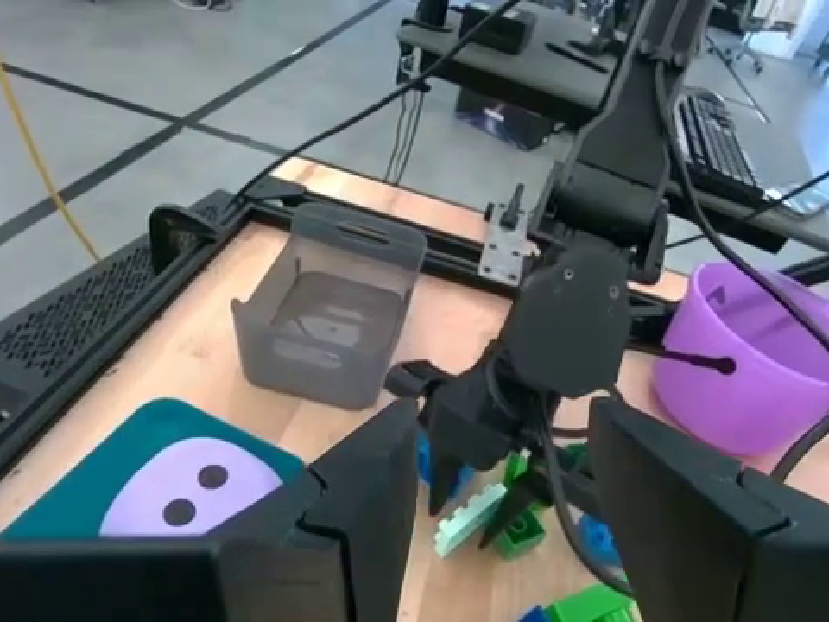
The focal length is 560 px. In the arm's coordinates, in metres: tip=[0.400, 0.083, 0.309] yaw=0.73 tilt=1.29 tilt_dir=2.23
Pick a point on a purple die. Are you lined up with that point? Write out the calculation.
Purple die: pixel (204, 477)
Spot straight below the gripper: below the picture
Error right in the picture ≈ -0.108 m
Error up in the picture ≈ 0.129 m
Picture right, in the arm's axes = (cos(yaw), sin(yaw)) = (cos(0.73), sin(0.73)) = (0.745, 0.667)
Picture up, in the arm's axes = (-sin(yaw), cos(yaw)) = (-0.667, 0.745)
Move = error right × picture right + error up × picture up = -0.108 × (0.745, 0.667) + 0.129 × (-0.667, 0.745) = (-0.167, 0.024) m
Target = tip + move = (0.400, 0.083) + (-0.167, 0.024) = (0.233, 0.107) m
Distance to move = √((-0.167)² + 0.024²) = 0.169 m
Lined up (within 0.02 m)? 0.169 ≥ 0.02, so no
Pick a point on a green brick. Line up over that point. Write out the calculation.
Green brick: pixel (522, 536)
Spot straight below the gripper: below the picture
Error right in the picture ≈ 0.113 m
Error up in the picture ≈ 0.166 m
Picture right, in the arm's axes = (cos(yaw), sin(yaw)) = (cos(0.73), sin(0.73)) = (0.745, 0.667)
Picture up, in the arm's axes = (-sin(yaw), cos(yaw)) = (-0.667, 0.745)
Move = error right × picture right + error up × picture up = 0.113 × (0.745, 0.667) + 0.166 × (-0.667, 0.745) = (-0.027, 0.199) m
Target = tip + move = (0.400, 0.083) + (-0.027, 0.199) = (0.373, 0.282) m
Distance to move = √((-0.027)² + 0.199²) = 0.201 m
Lined up to begin with (within 0.02 m)? 0.201 ≥ 0.02, so no
